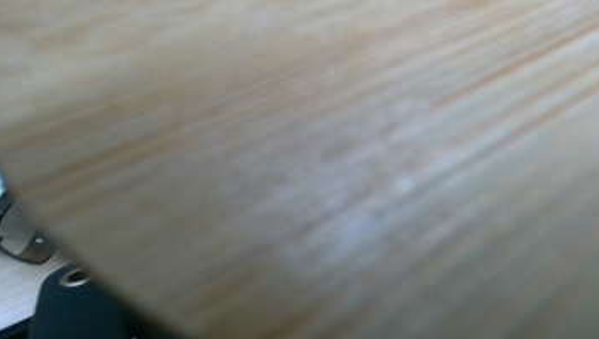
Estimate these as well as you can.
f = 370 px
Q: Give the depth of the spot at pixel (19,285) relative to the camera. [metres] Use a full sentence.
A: From where the picture was taken, the spot at pixel (19,285) is about 0.244 metres away.
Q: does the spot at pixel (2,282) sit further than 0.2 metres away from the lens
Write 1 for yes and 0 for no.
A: 1
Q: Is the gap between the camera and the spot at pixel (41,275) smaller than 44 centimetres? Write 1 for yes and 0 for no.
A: 1
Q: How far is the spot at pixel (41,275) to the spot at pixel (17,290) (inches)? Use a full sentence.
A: The distance from the spot at pixel (41,275) to the spot at pixel (17,290) is 0.6 inches.
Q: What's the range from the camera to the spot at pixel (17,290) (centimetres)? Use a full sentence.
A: The range from the camera to the spot at pixel (17,290) is 24.2 centimetres.
